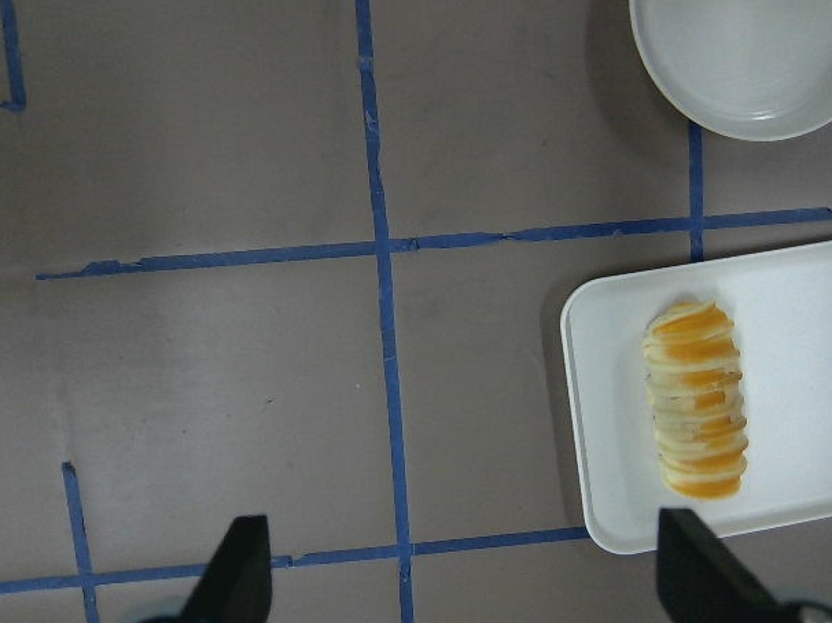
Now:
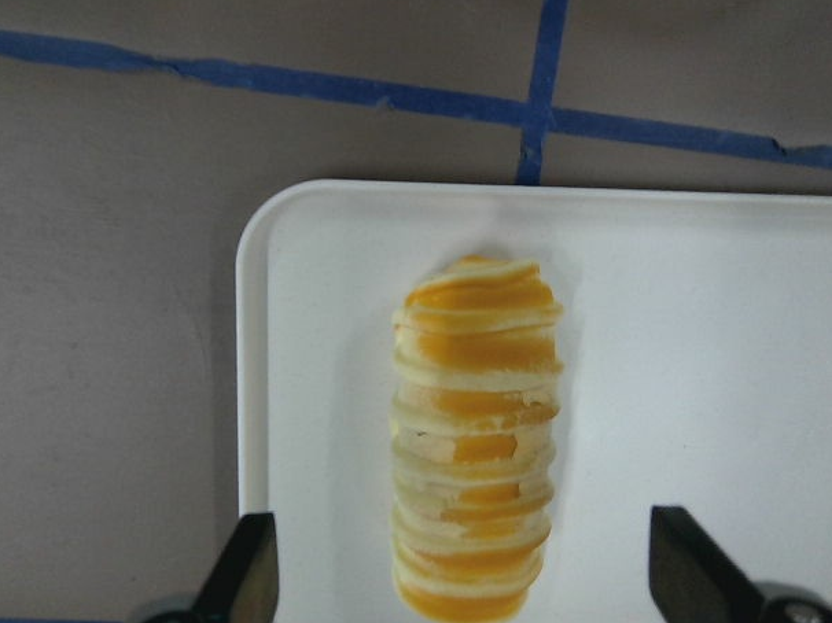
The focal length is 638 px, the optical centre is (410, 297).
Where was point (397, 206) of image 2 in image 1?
[632, 283]
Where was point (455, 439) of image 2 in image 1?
[694, 397]
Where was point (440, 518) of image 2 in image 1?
[692, 440]
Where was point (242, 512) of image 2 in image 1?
[579, 461]
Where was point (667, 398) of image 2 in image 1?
[797, 360]
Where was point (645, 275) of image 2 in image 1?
[771, 294]
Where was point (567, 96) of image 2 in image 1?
[711, 209]
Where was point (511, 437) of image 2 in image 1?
[722, 392]
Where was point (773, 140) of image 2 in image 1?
[828, 208]
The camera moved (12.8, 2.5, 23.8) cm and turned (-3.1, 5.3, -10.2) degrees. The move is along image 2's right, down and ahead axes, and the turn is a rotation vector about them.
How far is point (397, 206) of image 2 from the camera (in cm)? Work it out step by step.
Same point in image 1: (632, 283)
Lens distortion: small
Without the rotation = (632, 283) rotated by (3.1, -5.3, 10.2) degrees = (570, 283)
Disparity in x = 570 - 397 = 173 px
Pixels from centre = 570 - 410 = 160 px
Depth = (focal length · move right - pixels from centre · move ahead) / disparity = (638 · 12.8 - 160 · 23.8) / 173 = (8166.4 - 3808) / 173 = 4358.4 / 173 = 25.2 cm
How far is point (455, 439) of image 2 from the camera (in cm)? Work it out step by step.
Same point in image 1: (694, 397)
Lens distortion: small
Without the rotation = (694, 397) rotated by (3.1, -5.3, 10.2) degrees = (606, 401)
Disparity in x = 606 - 455 = 151 px
Pixels from centre = 606 - 410 = 196 px
Depth = (focal length · move right - pixels from centre · move ahead) / disparity = (638 · 12.8 - 196 · 23.8) / 151 = (8166.4 - 4664.8) / 151 = 3501.6 / 151 = 23.2 cm
